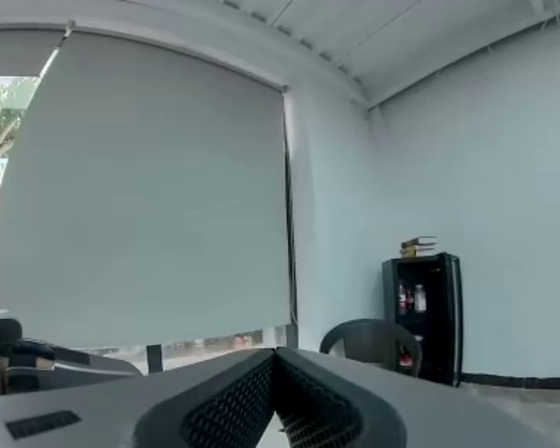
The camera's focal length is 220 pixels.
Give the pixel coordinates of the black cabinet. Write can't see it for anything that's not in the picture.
x=422, y=315
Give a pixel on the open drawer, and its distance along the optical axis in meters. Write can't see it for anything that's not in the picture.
can't see it
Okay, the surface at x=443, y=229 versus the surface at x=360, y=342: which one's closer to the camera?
surface at x=360, y=342
